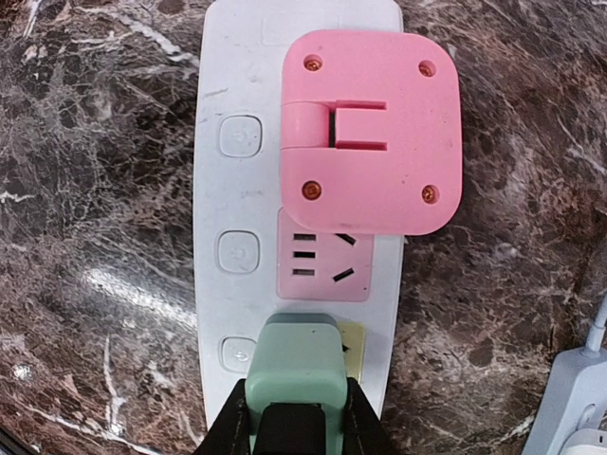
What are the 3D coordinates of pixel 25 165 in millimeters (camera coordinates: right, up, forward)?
(-169, 39, 152)

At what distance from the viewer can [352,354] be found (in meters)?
0.12

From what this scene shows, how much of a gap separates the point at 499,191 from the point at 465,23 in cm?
8.7

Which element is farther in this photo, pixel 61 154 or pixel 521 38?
pixel 61 154

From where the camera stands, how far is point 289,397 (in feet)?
0.25

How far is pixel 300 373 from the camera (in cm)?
7.7

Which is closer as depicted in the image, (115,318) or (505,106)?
(505,106)

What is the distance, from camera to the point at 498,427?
147 millimetres

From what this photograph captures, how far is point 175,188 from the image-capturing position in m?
0.15

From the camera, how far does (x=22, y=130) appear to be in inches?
5.90

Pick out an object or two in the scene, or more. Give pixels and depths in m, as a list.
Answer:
- pink square adapter (370, 133): 0.093 m
- white power strip (238, 190): 0.114 m
- mint-green plug (296, 364): 0.081 m

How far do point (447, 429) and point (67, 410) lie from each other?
0.837 ft

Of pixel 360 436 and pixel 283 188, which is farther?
pixel 283 188

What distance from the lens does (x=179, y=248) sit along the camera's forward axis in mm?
149

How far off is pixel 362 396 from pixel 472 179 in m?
0.11

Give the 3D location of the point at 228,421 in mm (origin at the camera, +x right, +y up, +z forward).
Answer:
(-16, -47, 68)

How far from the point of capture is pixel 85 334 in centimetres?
16.0
